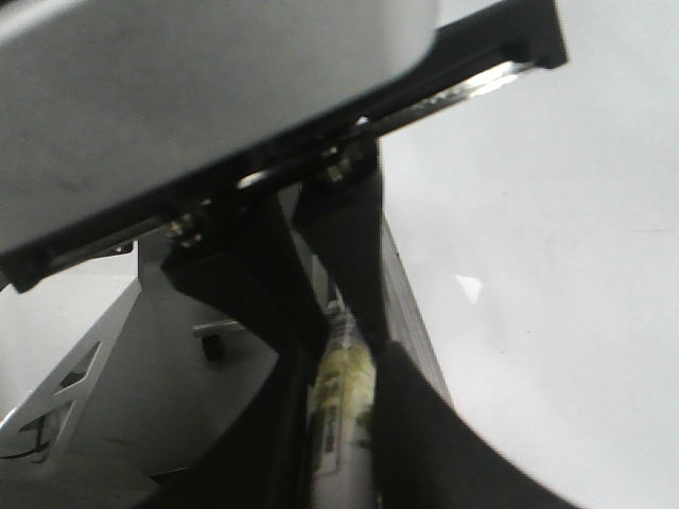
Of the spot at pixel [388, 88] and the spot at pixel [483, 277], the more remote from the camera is the spot at pixel [483, 277].
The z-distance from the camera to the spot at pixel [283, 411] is 3.3 inches.
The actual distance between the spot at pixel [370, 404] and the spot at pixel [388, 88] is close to 2.8 inches.
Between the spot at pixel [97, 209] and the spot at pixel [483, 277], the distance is 10.5 inches.
